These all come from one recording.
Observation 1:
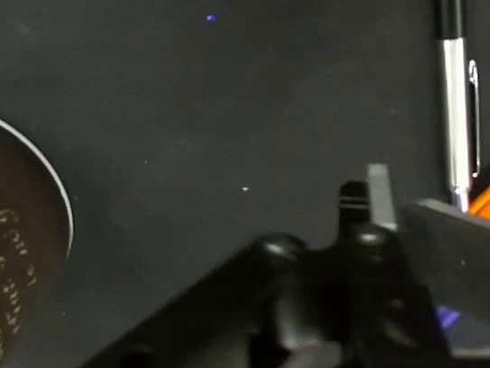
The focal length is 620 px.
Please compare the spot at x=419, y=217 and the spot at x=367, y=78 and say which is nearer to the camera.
The spot at x=419, y=217.
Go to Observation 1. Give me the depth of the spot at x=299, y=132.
It's roughly 0.199 meters from the lens.
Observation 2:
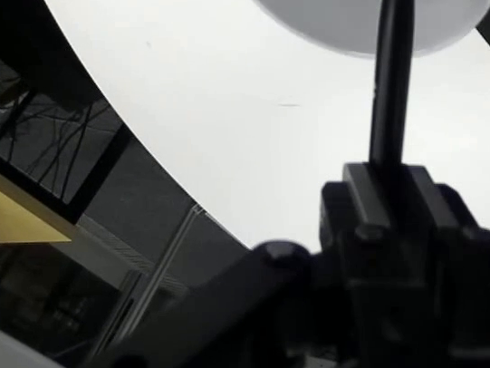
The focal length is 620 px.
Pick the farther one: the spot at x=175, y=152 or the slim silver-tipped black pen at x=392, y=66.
The spot at x=175, y=152, it's more distant.
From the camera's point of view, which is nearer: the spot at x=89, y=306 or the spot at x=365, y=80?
The spot at x=365, y=80 is closer to the camera.
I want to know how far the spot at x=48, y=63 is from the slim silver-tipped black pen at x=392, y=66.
1.209 meters
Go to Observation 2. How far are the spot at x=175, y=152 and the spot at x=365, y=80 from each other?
~0.264 meters
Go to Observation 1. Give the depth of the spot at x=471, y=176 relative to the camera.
Depth: 0.197 meters.
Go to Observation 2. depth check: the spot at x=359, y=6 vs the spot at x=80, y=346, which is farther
The spot at x=80, y=346 is further.
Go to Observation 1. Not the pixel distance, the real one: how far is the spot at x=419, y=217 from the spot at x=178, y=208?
Estimated: 0.099 meters.
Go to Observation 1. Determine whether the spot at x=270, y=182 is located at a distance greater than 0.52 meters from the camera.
nope
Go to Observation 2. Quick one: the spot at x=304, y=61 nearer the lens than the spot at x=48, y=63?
yep
